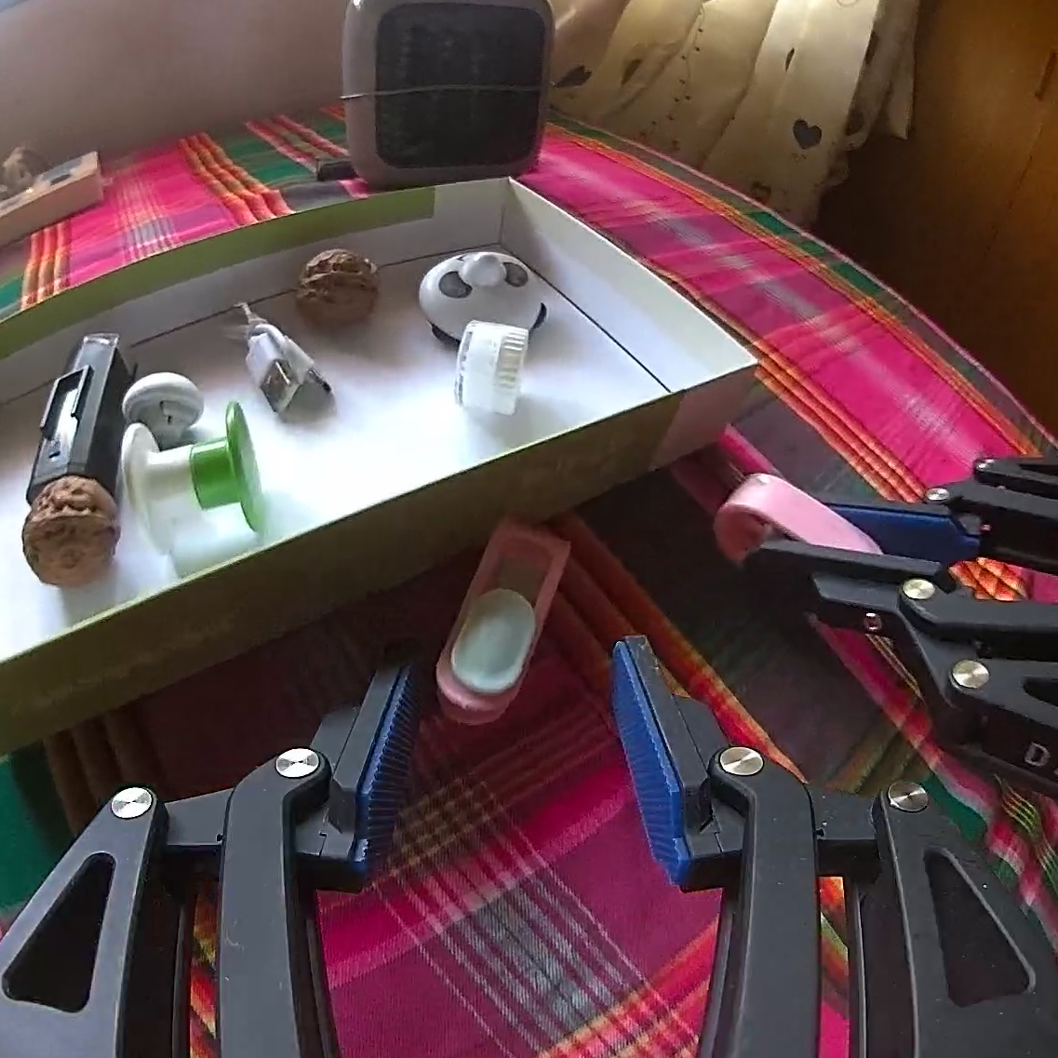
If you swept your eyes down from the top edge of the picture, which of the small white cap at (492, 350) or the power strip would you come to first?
the power strip
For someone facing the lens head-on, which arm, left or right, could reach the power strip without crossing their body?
right
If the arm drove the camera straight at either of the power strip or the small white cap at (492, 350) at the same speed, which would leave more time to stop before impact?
the power strip
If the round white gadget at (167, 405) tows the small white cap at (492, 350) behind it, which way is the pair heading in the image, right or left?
left
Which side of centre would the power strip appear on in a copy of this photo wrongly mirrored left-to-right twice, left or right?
left
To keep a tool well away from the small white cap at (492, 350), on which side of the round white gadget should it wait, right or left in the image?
left
